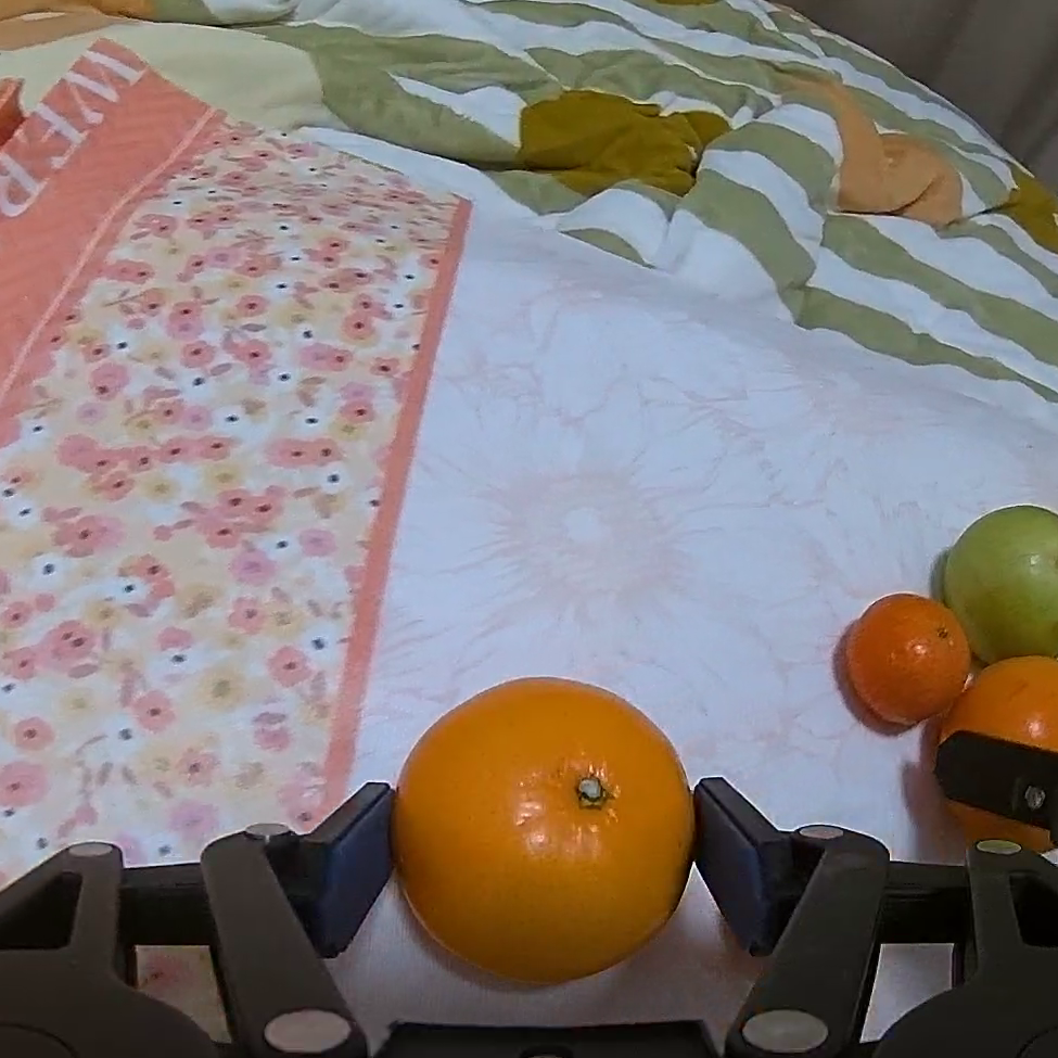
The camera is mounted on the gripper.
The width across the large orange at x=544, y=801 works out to 2.1 in.
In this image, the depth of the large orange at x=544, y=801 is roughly 5.1 in.
